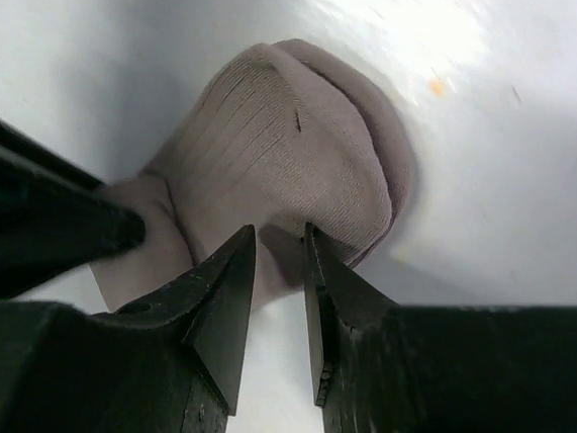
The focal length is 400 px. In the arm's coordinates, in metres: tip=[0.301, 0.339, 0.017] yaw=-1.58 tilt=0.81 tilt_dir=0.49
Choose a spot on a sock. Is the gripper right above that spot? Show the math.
Sock: at (286, 144)
Where the gripper would land: (282, 235)
Offset right in the image ≈ 0.003 m
Offset up in the image ≈ 0.035 m
Image right, in the arm's axes = (cos(yaw), sin(yaw)) = (cos(-1.58), sin(-1.58)) = (-0.009, -1.000)
Image up, in the arm's axes = (-sin(yaw), cos(yaw)) = (1.000, -0.009)
Move = offset right * image right + offset up * image up = 0.003 * (-0.009, -1.000) + 0.035 * (1.000, -0.009) = (0.035, -0.003) m
Goal = tip + move = (0.301, 0.339) + (0.035, -0.003) = (0.336, 0.336) m
Distance to move = sqrt(0.035^2 + (-0.003)^2) = 0.035 m
Lined up (within 0.02 m)? 0.035 >= 0.02, so no
